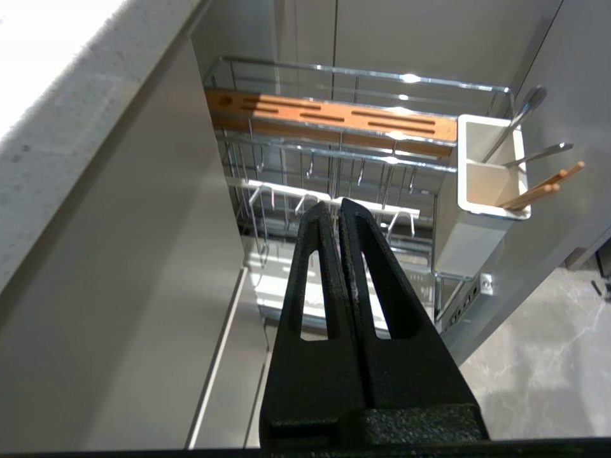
1. What is the depth value of the rack at (337,146) in centimeters?
59.2 cm
2. distance camera the spot at (550,41)
Measure in centimeters.
54.2 cm
3. Which sits in front relative to the camera, the cup at (484,184) or the spot at (251,324)?
The cup at (484,184)
4. Could you estimate how far the spot at (569,367) is from the camera in centimeters?
89.6 cm
